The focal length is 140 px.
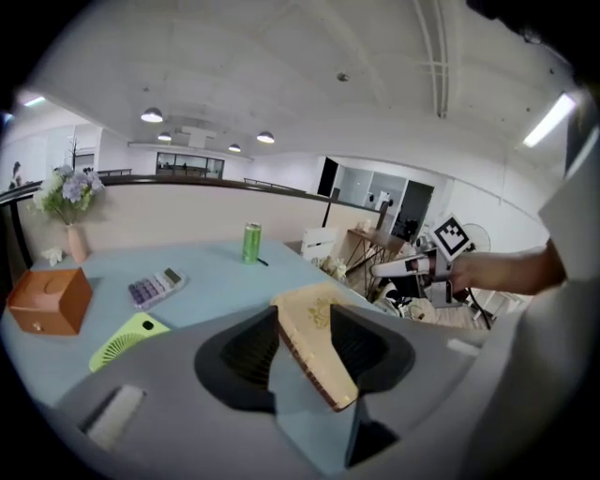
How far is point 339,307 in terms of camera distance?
0.09 m

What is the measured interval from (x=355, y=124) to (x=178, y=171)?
6.63 m

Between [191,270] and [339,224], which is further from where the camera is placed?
[339,224]

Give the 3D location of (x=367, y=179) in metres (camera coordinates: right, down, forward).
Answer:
(2.324, -2.042, 4.512)

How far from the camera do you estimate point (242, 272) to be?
17.32 inches

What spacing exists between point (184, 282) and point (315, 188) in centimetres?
439.6

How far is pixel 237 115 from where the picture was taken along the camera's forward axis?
344.5 centimetres

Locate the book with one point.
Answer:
(319, 319)

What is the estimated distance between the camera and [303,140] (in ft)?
12.34

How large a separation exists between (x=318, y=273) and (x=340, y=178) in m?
5.25

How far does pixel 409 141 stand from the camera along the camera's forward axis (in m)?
2.12

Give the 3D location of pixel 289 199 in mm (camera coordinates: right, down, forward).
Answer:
(-77, -227, 820)

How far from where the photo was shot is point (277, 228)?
84.3cm

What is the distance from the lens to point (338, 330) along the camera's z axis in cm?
8.0

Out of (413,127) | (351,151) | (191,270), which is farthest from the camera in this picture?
(351,151)

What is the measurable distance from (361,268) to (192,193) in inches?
96.72

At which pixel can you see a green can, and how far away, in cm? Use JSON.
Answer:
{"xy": [250, 242], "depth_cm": 46.3}

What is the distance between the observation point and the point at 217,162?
532.5cm

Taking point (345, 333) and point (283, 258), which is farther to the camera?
point (283, 258)
